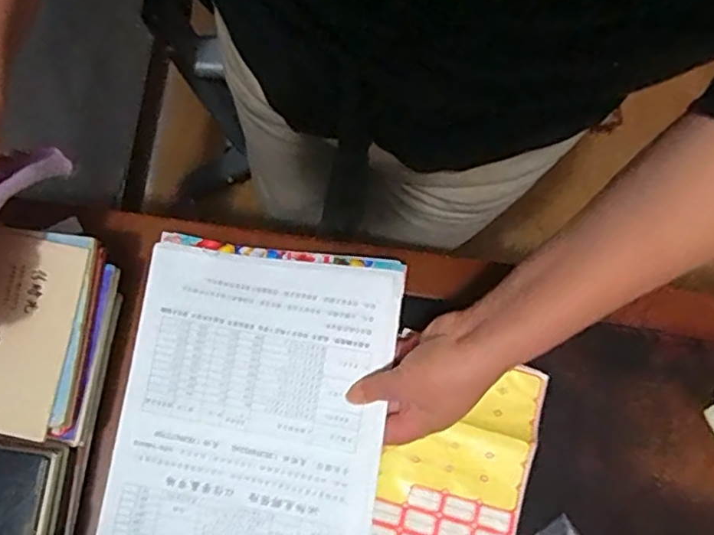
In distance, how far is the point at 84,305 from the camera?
0.405 metres

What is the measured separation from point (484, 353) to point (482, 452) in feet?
0.425

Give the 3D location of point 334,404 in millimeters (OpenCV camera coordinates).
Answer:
(-21, 113, 491)

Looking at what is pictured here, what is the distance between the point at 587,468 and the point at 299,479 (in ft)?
0.809

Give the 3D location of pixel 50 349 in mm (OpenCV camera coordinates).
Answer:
(-217, 58, 392)

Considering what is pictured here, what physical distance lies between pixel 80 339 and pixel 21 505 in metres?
0.119

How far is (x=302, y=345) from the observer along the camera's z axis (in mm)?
502

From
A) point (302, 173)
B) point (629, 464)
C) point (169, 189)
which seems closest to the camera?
point (629, 464)

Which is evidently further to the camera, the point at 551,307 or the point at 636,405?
the point at 636,405

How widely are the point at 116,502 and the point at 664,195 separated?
1.451 ft

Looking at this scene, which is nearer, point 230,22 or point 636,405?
point 230,22

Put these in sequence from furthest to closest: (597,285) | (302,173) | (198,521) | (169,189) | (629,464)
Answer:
(169,189) → (302,173) → (629,464) → (198,521) → (597,285)

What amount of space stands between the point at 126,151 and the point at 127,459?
78.3 cm

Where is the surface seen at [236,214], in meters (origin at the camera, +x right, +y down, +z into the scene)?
(-0.277, -0.118, 1.331)

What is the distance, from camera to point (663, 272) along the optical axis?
0.392 metres

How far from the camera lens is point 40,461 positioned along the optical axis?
1.239 feet

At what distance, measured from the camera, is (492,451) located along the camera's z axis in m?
0.510

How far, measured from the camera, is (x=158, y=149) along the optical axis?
1.302 meters

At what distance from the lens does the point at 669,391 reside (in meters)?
0.563

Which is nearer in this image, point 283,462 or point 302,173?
point 283,462

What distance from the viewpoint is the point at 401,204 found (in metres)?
0.691

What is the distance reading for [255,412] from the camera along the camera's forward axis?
0.488 metres

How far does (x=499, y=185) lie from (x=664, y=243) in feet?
0.761
